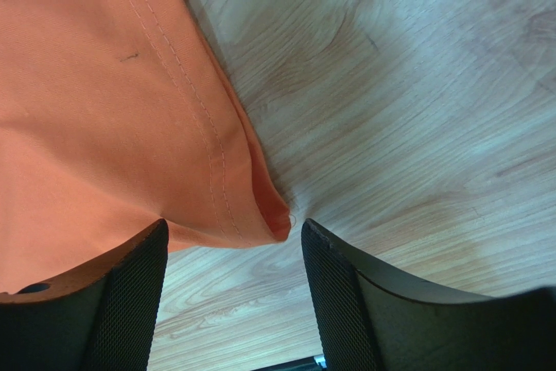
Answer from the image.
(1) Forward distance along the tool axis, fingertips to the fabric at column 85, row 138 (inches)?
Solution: 1.2 inches
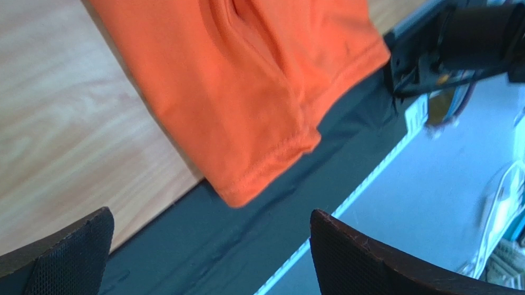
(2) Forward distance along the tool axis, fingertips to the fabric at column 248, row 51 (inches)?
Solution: 4.1 inches
